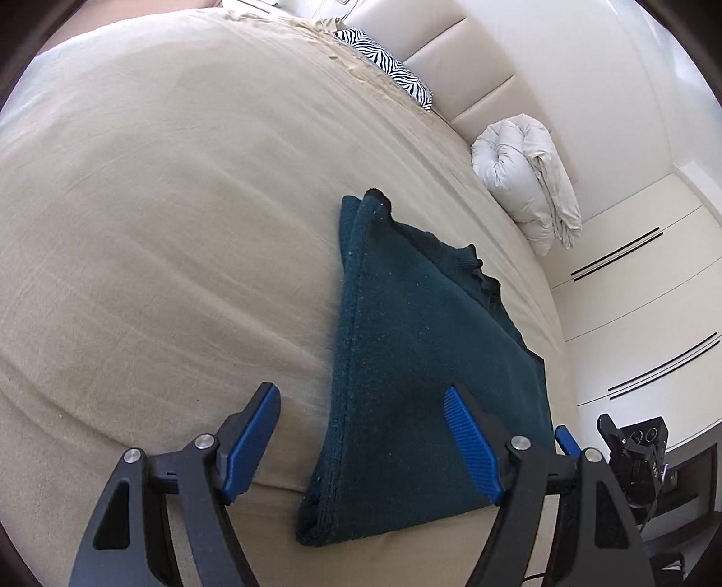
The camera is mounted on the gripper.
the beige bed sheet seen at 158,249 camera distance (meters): 0.10
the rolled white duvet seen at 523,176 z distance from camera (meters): 0.94
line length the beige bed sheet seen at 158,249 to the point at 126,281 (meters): 0.02
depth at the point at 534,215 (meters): 1.04
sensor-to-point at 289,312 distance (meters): 0.14
